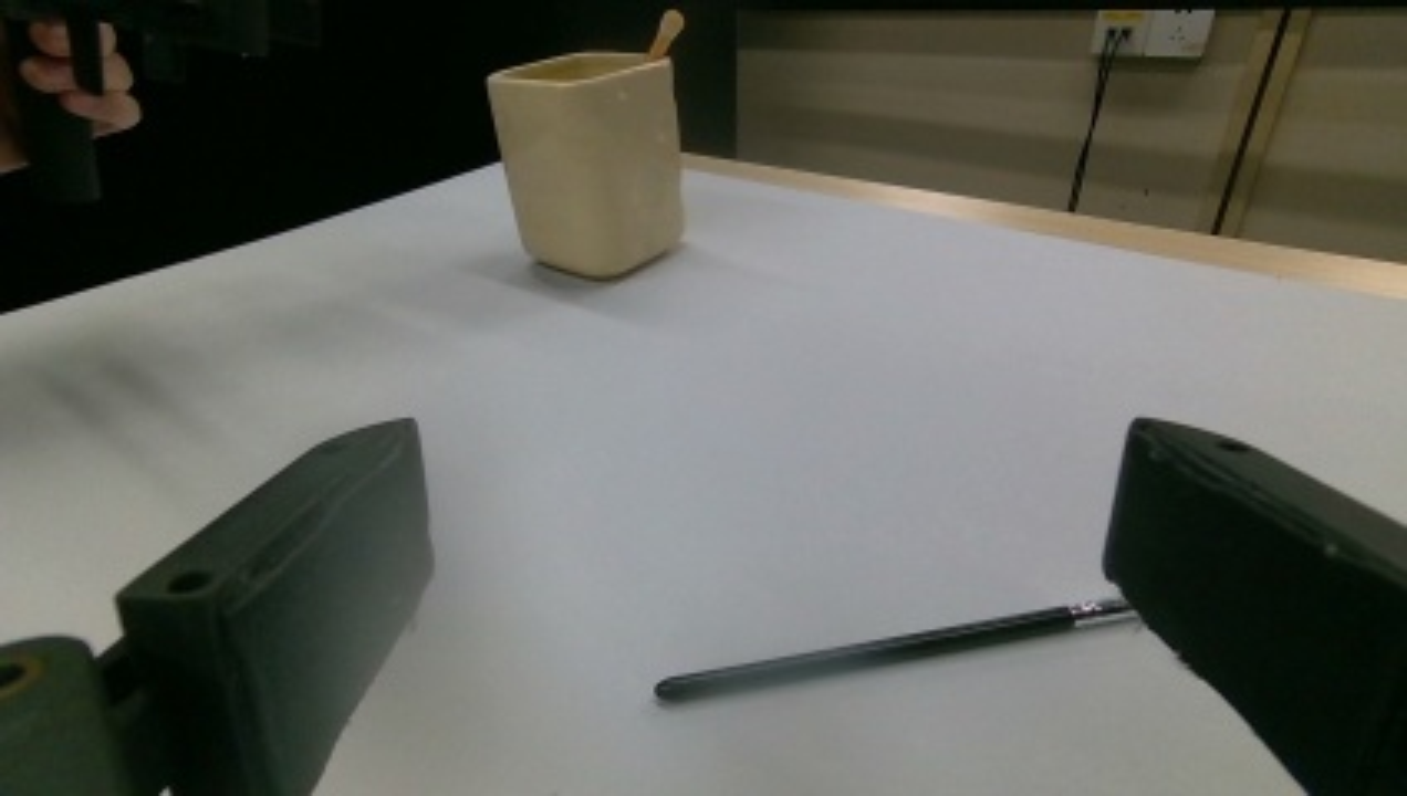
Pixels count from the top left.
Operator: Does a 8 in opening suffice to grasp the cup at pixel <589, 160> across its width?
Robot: Yes
